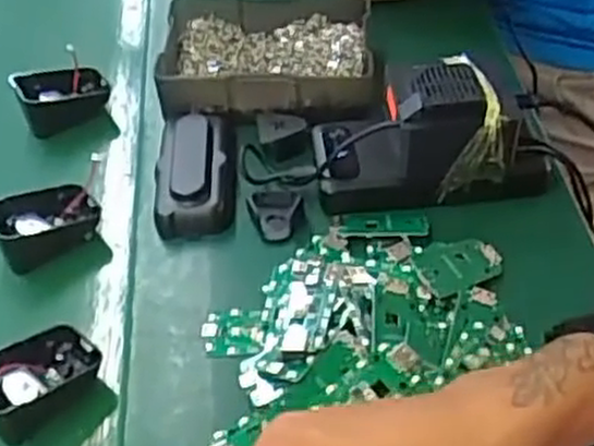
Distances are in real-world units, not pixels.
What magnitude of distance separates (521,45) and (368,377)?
1.656 feet

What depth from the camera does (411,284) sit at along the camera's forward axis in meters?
0.488

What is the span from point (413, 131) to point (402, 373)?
156mm

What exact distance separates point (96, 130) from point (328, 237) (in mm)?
243

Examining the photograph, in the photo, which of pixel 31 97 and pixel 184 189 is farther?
pixel 31 97

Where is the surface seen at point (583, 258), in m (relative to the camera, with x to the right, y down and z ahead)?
(0.195, 0.025, 0.559)

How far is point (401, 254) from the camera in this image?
0.510 metres

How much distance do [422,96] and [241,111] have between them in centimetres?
16.3

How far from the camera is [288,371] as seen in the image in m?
0.447

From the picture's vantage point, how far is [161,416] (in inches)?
18.14

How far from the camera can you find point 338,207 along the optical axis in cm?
55.4

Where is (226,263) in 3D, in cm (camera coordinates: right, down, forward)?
(-4.6, 2.6, 53.5)

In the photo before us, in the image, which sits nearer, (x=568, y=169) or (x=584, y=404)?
(x=584, y=404)

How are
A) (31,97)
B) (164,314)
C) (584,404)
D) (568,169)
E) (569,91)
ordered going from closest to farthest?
(584,404)
(164,314)
(568,169)
(31,97)
(569,91)

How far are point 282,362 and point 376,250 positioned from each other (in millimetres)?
111

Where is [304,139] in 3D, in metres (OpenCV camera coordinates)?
(0.006, -0.061, 0.603)

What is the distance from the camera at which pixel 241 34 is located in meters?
0.685

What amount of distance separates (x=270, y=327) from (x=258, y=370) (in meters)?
0.036

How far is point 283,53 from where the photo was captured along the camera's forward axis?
0.666 meters

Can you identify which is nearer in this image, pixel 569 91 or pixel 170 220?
pixel 170 220

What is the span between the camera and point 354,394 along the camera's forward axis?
1.444 feet

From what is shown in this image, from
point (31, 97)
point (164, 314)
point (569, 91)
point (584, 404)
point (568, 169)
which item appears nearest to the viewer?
point (584, 404)

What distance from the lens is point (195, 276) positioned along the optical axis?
1.731 feet
